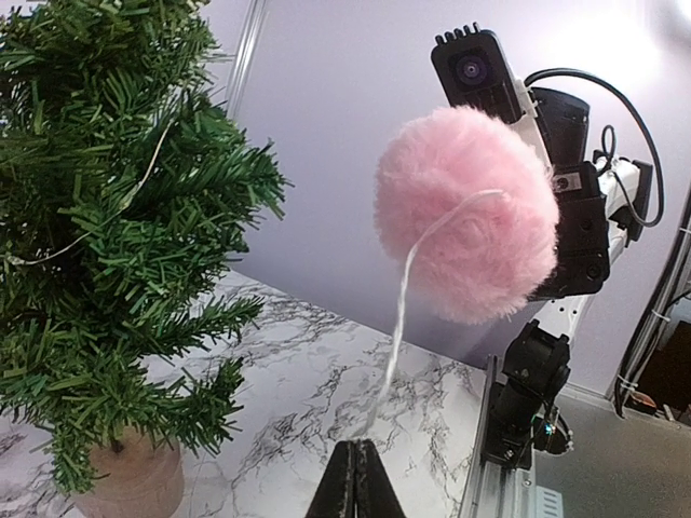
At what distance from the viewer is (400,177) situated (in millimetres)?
91

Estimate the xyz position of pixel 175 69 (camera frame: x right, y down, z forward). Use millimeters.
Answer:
(-98, -109, 166)

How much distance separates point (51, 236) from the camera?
0.12 metres

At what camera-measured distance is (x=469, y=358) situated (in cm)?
67.7

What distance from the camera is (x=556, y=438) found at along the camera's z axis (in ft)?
1.45

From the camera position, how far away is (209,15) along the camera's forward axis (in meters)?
0.64

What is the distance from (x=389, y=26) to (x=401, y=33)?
0.110ft

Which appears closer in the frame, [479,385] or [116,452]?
[116,452]

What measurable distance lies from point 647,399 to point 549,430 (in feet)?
1.08

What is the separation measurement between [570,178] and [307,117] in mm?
686

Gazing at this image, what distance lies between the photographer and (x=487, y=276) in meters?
0.09

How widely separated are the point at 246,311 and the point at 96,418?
0.524ft

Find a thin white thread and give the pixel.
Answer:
(403, 302)

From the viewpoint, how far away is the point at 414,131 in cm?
9.0

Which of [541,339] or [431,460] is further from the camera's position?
[541,339]

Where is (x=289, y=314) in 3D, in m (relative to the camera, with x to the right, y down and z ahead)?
(-0.114, 0.088, 0.654)

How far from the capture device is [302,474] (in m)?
0.32

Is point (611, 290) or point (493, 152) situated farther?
point (611, 290)
